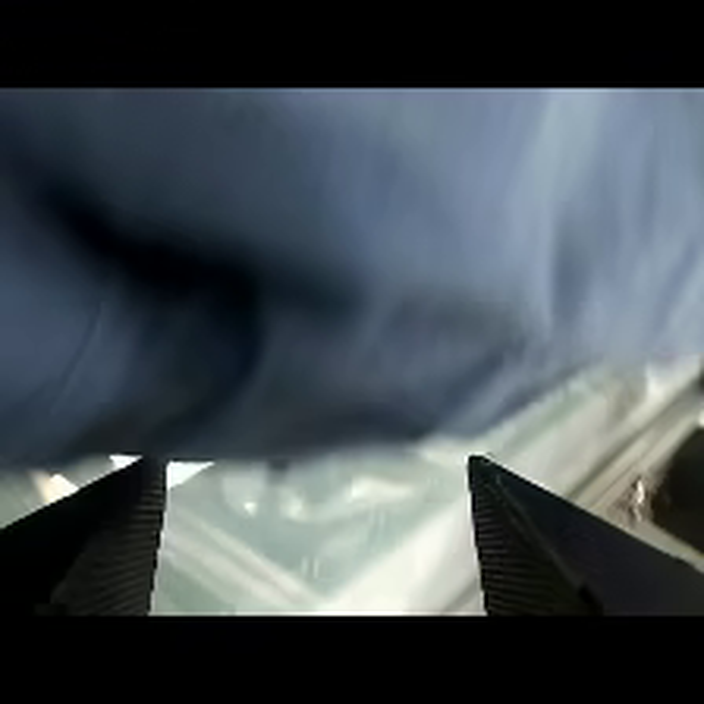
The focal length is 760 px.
**distance from camera to the surface at (212, 485)? Answer in centimetres.**
Its depth is about 21.8 cm.

**Distance of the surface at (416, 504) from the lens? Answer in centimetres.**
The depth is 30.4 cm.

**How much distance separates the camera from the surface at (639, 482)? Answer in centimetres.**
The depth is 47.9 cm.

**The surface at (488, 501) or the surface at (341, 441), farther from camera?**
The surface at (341, 441) is further away.

**What distance separates the surface at (136, 564) from the camera? Answer in centimetres.**
Maybe 10.5 cm.

**Please report the distance between the lens and the surface at (224, 529). Answer in centimetres.**
It's 22.6 cm away.

